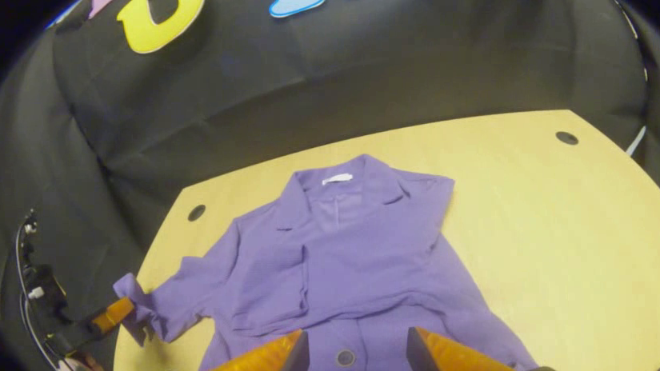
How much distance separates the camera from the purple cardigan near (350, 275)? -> About 28.8 cm
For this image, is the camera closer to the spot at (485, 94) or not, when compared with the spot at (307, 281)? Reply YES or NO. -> NO
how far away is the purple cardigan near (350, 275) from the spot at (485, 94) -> About 53.6 cm
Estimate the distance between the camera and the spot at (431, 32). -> About 40.0 cm
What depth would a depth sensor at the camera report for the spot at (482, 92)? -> About 48.4 cm
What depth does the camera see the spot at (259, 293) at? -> About 30.4 cm
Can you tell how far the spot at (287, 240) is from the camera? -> About 38.8 cm
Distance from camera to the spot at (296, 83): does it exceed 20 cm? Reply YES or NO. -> YES
